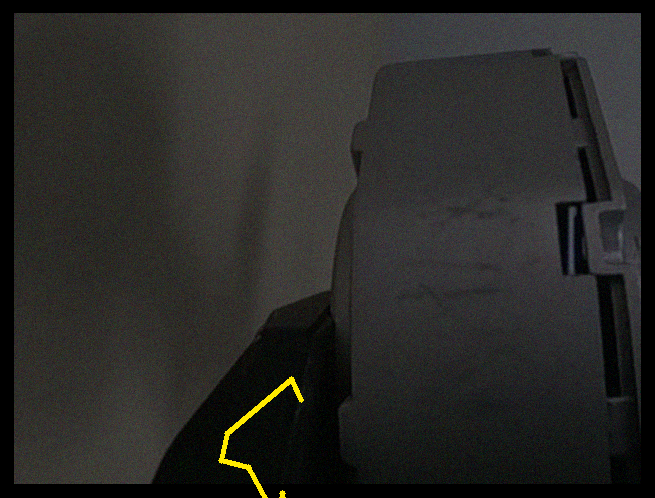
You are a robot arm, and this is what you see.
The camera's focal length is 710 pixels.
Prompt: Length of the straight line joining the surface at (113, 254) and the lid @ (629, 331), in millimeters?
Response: 116 millimetres

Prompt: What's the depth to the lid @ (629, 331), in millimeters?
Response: 75 millimetres

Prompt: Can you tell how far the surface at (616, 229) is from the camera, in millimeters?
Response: 80 millimetres

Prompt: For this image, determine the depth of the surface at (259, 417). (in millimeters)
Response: 72 millimetres

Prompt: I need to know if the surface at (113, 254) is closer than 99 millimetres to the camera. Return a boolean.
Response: False

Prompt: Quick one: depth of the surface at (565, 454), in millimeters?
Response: 73 millimetres

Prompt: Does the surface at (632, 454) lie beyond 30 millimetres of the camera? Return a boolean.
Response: True

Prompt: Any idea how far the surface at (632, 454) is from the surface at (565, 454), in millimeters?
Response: 8 millimetres

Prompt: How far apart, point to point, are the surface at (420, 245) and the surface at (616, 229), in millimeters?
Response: 23 millimetres

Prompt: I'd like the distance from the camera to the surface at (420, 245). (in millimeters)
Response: 81 millimetres

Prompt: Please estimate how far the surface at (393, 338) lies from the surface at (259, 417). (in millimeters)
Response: 16 millimetres

